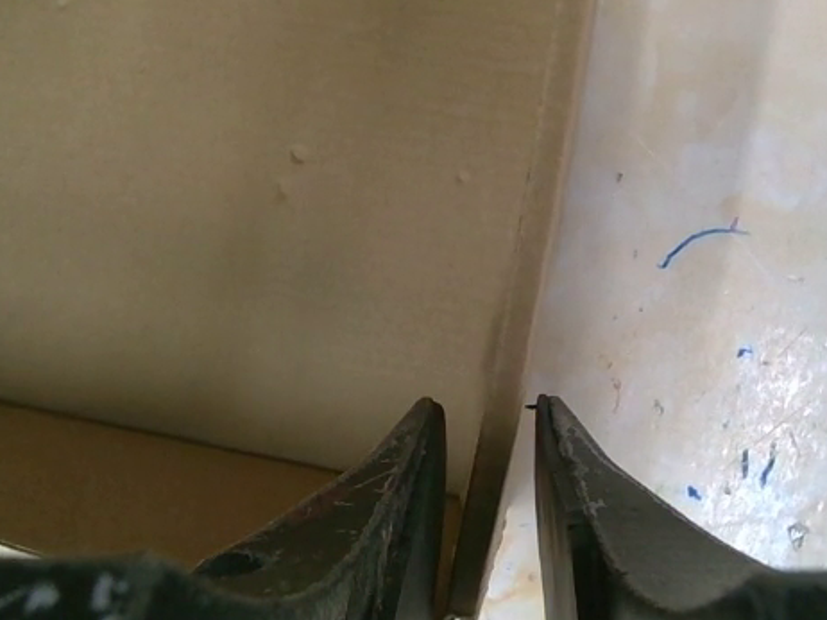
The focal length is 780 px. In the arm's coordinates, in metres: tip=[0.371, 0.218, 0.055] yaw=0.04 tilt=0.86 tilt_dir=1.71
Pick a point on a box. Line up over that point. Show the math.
Box: at (165, 103)
Spot straight below the gripper: (505, 395)
Gap right in the picture ≈ -0.085 m
Gap up in the picture ≈ 0.069 m
Picture right, in the arm's axes = (cos(yaw), sin(yaw)) = (cos(0.04), sin(0.04)) = (0.999, 0.040)
Picture up, in the arm's axes = (-sin(yaw), cos(yaw)) = (-0.040, 0.999)
Move = gap right · picture right + gap up · picture up = -0.085 · (0.999, 0.040) + 0.069 · (-0.040, 0.999) = (-0.088, 0.066) m
New position = tip + move = (0.371, 0.218) + (-0.088, 0.066) = (0.283, 0.284) m
Distance to move = √((-0.088)² + 0.066²) = 0.110 m
Lined up already (within 0.02 m)? 0.110 ≥ 0.02, so no
